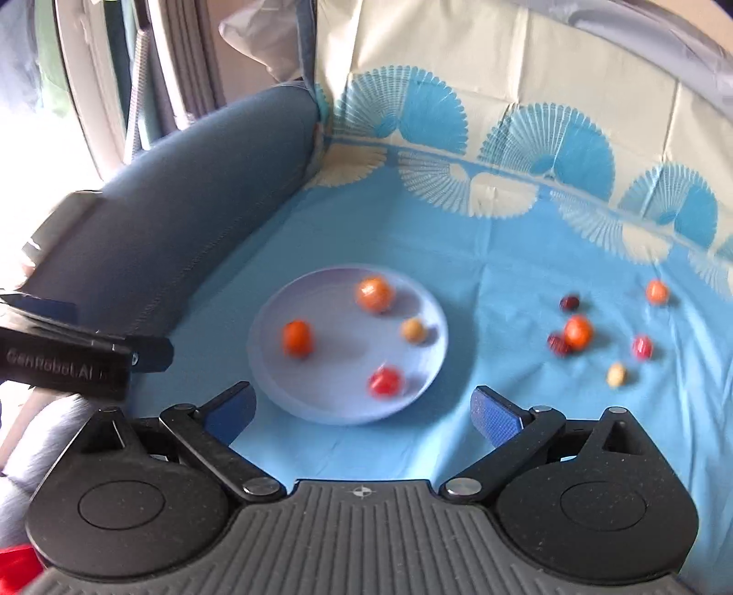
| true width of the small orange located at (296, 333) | 0.029 m |
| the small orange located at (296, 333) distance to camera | 0.320 m |
